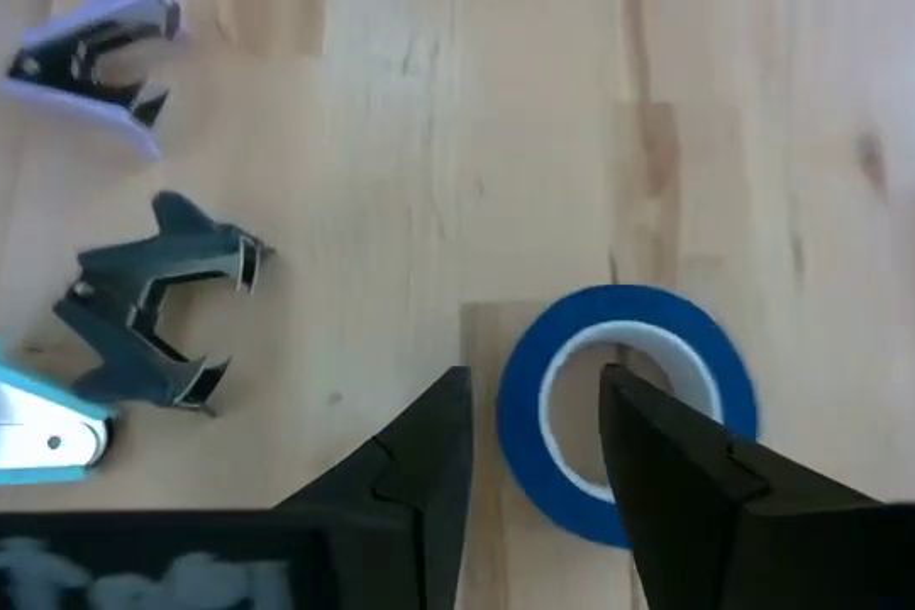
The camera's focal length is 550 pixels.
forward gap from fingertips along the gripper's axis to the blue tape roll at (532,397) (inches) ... 0.8
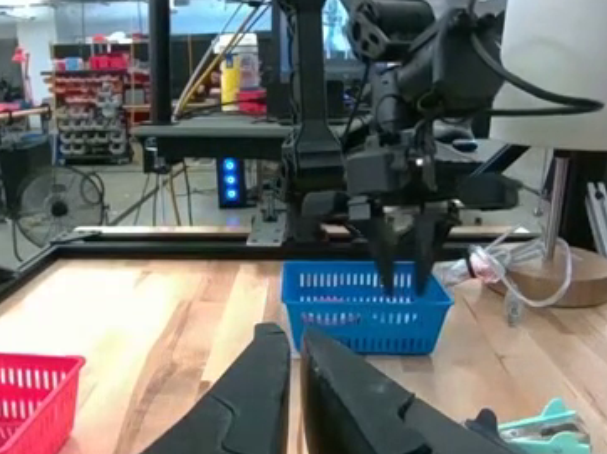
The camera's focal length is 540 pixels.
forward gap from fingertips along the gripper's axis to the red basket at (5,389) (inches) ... 10.0
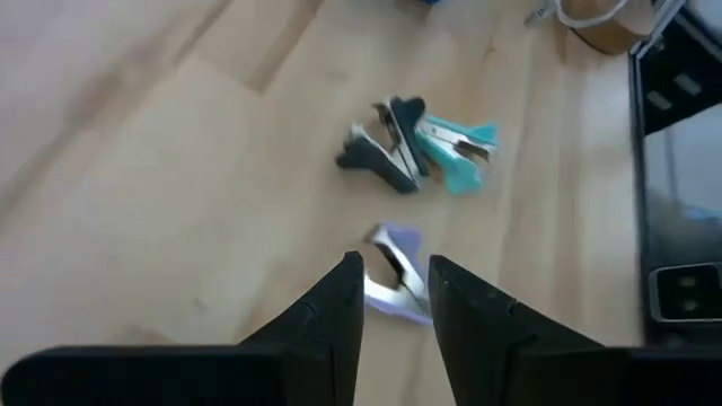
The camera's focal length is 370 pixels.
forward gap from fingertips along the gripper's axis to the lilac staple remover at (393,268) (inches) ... 3.4
